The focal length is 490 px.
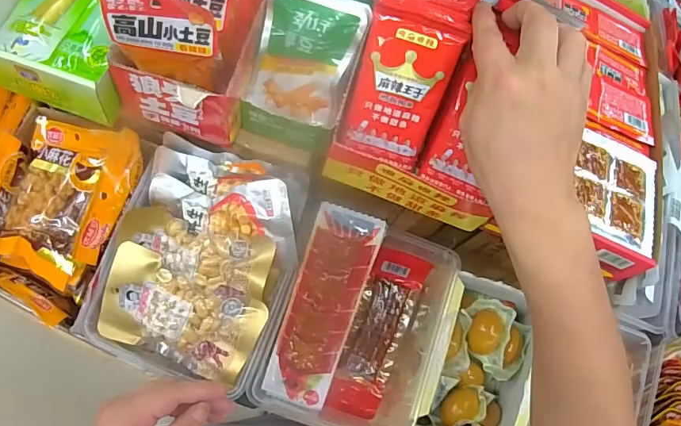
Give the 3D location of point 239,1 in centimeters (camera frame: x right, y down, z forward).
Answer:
(-7.1, -15.1, 31.9)

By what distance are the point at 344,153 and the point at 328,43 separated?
8.1 cm

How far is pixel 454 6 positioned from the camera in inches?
12.22

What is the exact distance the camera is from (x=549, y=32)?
26.4 centimetres

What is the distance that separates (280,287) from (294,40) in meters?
0.218

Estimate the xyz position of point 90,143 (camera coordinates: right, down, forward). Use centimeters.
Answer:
(-24.3, -7.0, 42.9)

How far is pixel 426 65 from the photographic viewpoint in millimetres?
321

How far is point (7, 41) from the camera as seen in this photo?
0.333m

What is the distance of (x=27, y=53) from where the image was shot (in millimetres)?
331

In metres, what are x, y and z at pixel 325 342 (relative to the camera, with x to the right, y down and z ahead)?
(-0.013, 0.118, 0.436)

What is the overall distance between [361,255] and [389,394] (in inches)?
7.20

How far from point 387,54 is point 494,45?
75 mm

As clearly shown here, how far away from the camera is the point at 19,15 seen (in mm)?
340

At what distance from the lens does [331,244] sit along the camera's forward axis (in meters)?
0.430

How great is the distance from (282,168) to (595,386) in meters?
0.297

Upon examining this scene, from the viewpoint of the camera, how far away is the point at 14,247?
0.401 metres

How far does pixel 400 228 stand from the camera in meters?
0.513
